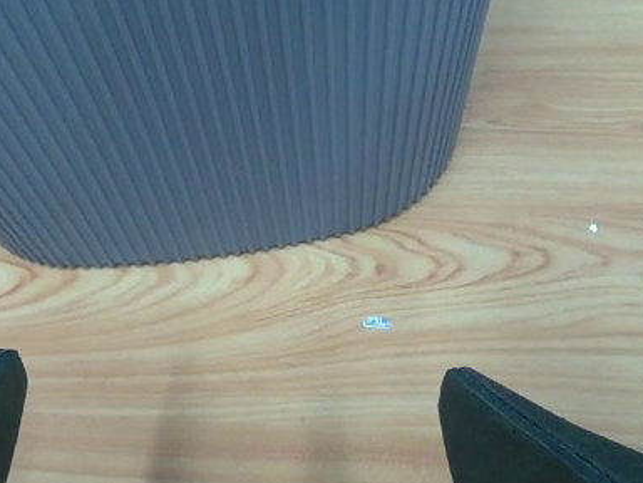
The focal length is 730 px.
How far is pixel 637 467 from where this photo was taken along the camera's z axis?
9.6cm

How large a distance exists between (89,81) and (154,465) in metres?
0.117

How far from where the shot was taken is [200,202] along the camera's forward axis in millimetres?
233

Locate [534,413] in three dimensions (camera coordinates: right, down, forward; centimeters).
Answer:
(3.3, 2.7, 11.7)

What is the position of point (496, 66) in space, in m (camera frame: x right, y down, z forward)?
(0.070, -0.071, 0.310)

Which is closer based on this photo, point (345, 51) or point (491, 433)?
point (491, 433)

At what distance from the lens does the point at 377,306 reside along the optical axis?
248 mm

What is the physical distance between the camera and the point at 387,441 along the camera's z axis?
0.220m

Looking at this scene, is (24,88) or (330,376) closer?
(24,88)

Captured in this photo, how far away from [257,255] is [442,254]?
6.6cm

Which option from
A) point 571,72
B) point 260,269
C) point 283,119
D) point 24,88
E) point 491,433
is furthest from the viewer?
point 571,72

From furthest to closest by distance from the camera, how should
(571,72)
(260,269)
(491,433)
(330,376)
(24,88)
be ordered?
1. (571,72)
2. (260,269)
3. (330,376)
4. (24,88)
5. (491,433)

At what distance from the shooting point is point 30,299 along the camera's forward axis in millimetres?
258

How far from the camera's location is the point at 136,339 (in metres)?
0.246

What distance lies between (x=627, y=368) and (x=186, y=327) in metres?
0.141

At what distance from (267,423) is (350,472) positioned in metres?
0.030

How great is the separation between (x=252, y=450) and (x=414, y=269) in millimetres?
84

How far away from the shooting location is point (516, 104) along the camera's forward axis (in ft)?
0.975

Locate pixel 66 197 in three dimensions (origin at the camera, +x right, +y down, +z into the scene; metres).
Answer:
(-0.083, -0.014, 0.226)

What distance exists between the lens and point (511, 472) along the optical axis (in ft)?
0.375

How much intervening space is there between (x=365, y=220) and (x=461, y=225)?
0.034 meters

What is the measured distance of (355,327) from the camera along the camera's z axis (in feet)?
0.800

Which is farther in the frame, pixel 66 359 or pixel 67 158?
pixel 66 359
